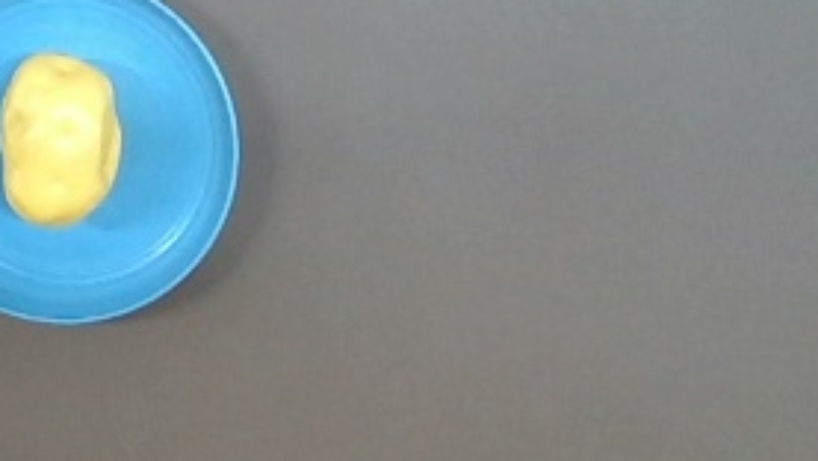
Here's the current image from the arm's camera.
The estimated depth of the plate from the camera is 643 mm.
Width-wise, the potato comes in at 63 mm.
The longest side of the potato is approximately 91 mm.
